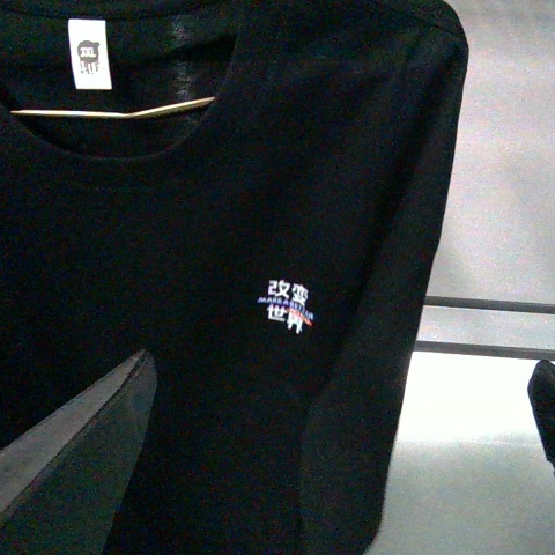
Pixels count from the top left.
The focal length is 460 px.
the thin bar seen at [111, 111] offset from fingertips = 10.4 cm left, 2.6 cm up, 16.8 cm forward
